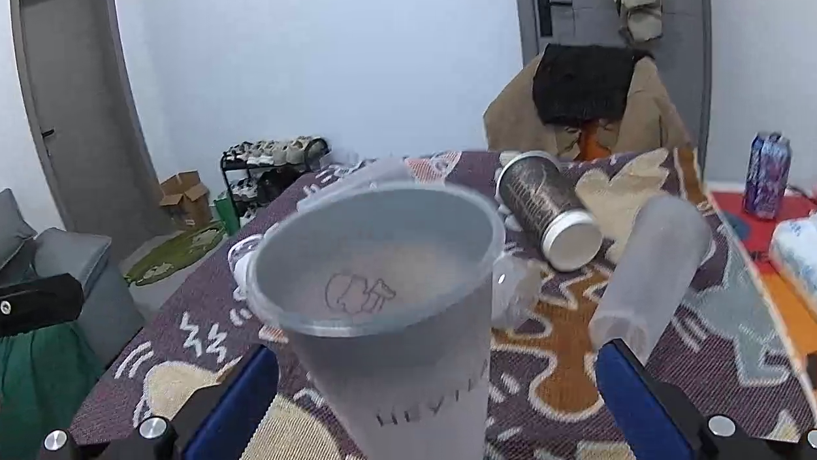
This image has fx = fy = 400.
### Looking from the camera, where would a wedge on the frosted plastic cup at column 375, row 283 stop it from drifting sideways into the white lid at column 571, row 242, left or right?
Right.

### If the rule is 'grab the frosted plastic cup unless it is farther from the camera than the white lid', should the frosted plastic cup be grabbed?
Yes.

### Would a person facing the camera see the white lid to the right of the frosted plastic cup?
No.

